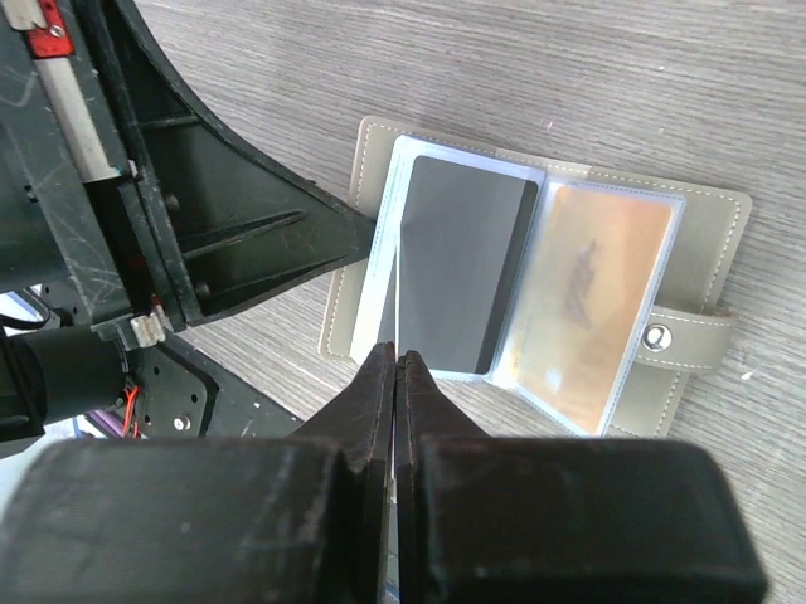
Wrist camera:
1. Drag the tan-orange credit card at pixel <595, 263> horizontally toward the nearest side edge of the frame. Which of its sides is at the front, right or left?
right
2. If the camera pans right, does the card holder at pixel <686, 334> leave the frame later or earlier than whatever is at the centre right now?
later
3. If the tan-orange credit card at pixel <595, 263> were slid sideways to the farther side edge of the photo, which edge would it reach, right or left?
left
